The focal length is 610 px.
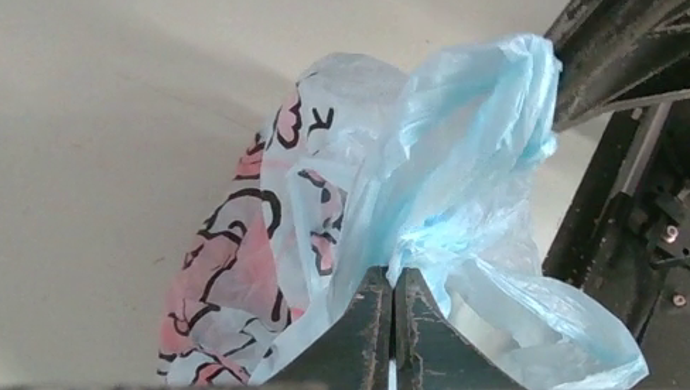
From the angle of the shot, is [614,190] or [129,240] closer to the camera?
[129,240]

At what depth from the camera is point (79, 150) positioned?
0.459 meters

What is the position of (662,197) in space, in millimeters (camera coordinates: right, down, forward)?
(265, 2, 483)

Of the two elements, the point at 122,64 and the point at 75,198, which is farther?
the point at 122,64

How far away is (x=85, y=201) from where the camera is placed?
0.447 meters

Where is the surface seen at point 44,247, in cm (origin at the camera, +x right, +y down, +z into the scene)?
(-20.3, 3.6, 43.2)

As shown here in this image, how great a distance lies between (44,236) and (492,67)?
1.278 ft

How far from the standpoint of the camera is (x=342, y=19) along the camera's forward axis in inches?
20.69

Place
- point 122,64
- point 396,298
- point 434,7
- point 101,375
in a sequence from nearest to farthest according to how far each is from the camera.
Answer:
point 396,298, point 101,375, point 122,64, point 434,7

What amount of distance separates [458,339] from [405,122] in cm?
6.2

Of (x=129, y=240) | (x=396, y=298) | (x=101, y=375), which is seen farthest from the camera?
(x=129, y=240)

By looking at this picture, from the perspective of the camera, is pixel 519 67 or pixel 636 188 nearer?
pixel 519 67

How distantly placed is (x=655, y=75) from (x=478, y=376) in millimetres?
109

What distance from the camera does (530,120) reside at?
130mm

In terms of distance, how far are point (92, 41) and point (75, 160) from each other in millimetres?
100

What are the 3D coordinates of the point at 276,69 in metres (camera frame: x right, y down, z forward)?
(-0.054, -0.101, 0.500)

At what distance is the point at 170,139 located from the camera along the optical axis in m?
0.470

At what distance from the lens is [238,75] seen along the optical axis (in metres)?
0.495

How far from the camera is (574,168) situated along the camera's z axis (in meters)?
0.509

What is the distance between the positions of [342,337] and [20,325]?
384mm

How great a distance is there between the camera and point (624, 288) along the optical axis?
1.521ft

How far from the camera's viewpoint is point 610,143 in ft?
1.709

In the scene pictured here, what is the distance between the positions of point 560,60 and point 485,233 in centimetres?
4.7
